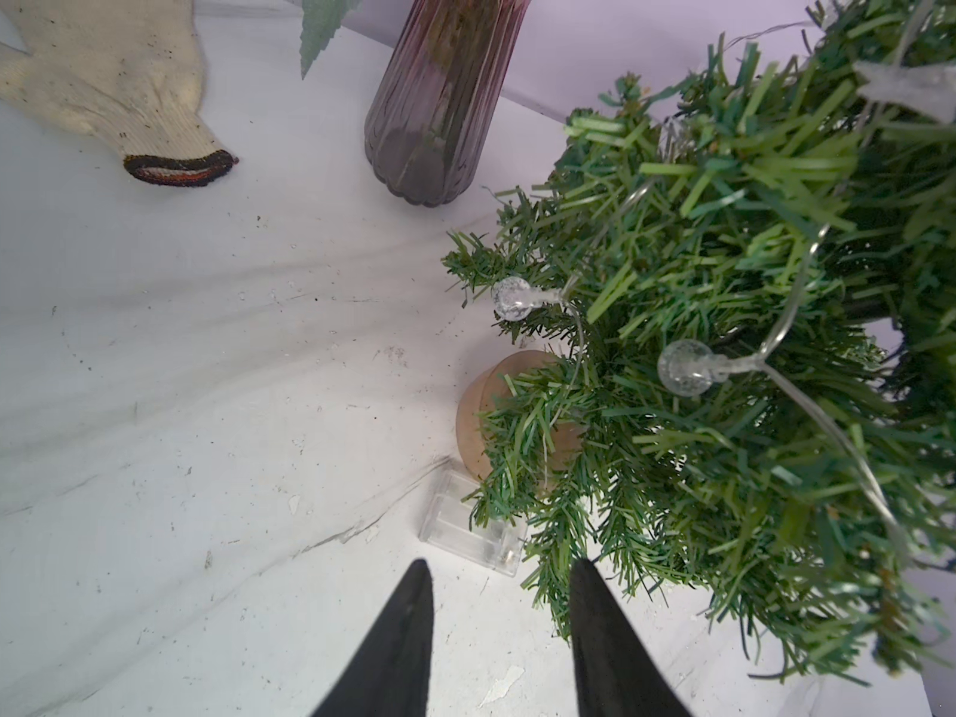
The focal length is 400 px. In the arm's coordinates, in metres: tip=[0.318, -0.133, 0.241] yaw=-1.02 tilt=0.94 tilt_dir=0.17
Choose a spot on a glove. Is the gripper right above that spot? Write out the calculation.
Glove: at (109, 78)
Where the gripper would land: (365, 544)
Error right in the image ≈ -0.211 m
Error up in the image ≈ 0.285 m
Image right, in the arm's axes = (cos(yaw), sin(yaw)) = (cos(-1.02), sin(-1.02)) = (0.523, -0.852)
Image up, in the arm's axes = (-sin(yaw), cos(yaw)) = (0.852, 0.523)
Move = error right × image right + error up × image up = -0.211 × (0.523, -0.852) + 0.285 × (0.852, 0.523) = (0.132, 0.329) m
Goal = tip + move = (0.318, -0.133) + (0.132, 0.329) = (0.450, 0.196) m
Length of the move = √(0.132² + 0.329²) = 0.354 m
Lined up (within 0.02 m)? 0.354 ≥ 0.02, so no
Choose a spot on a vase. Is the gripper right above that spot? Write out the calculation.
Vase: at (435, 100)
Where the gripper would land: (365, 544)
Error right in the image ≈ -0.001 m
Error up in the image ≈ 0.277 m
Image right, in the arm's axes = (cos(yaw), sin(yaw)) = (cos(-1.02), sin(-1.02)) = (0.523, -0.852)
Image up, in the arm's axes = (-sin(yaw), cos(yaw)) = (0.852, 0.523)
Move = error right × image right + error up × image up = -0.001 × (0.523, -0.852) + 0.277 × (0.852, 0.523) = (0.235, 0.146) m
Goal = tip + move = (0.318, -0.133) + (0.235, 0.146) = (0.553, 0.013) m
Length of the move = √(0.235² + 0.146²) = 0.277 m
Lined up (within 0.02 m)? 0.277 ≥ 0.02, so no
